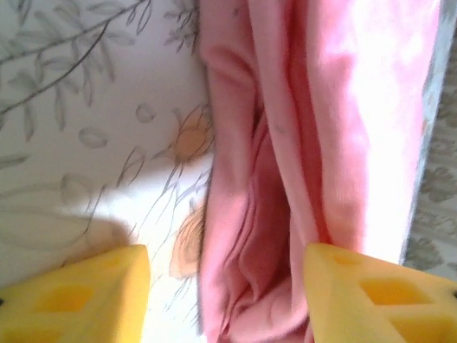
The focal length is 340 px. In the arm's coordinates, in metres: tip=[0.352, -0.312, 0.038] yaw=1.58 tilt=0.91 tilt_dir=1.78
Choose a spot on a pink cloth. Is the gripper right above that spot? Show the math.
Pink cloth: at (319, 17)
Spot straight below the gripper: (172, 232)
Offset right in the picture ≈ 0.028 m
Offset up in the picture ≈ 0.064 m
Picture right, in the arm's axes = (cos(yaw), sin(yaw)) = (cos(1.58), sin(1.58)) = (-0.009, 1.000)
Picture up, in the arm's axes = (-sin(yaw), cos(yaw)) = (-1.000, -0.009)
Move = offset right × picture right + offset up × picture up = 0.028 × (-0.009, 1.000) + 0.064 × (-1.000, -0.009) = (-0.064, 0.027) m
Goal = tip + move = (0.352, -0.312) + (-0.064, 0.027) = (0.288, -0.285) m
Length of the move = √((-0.064)² + 0.027²) = 0.069 m
Lined up (within 0.02 m)? 0.069 ≥ 0.02, so no
